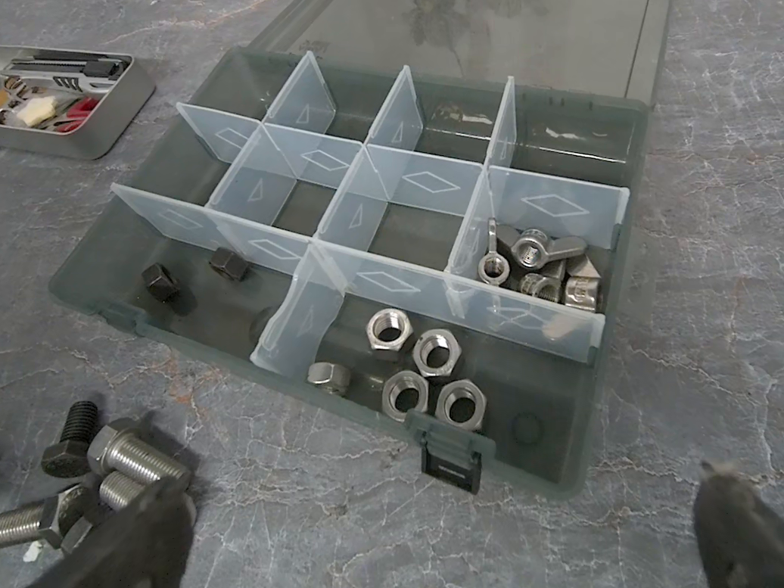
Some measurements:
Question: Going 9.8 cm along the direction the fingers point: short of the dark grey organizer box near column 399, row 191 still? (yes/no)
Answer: yes

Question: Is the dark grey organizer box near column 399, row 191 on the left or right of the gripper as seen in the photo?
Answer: left

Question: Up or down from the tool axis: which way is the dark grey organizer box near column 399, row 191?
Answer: down

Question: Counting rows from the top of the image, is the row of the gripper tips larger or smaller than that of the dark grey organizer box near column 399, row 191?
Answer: larger

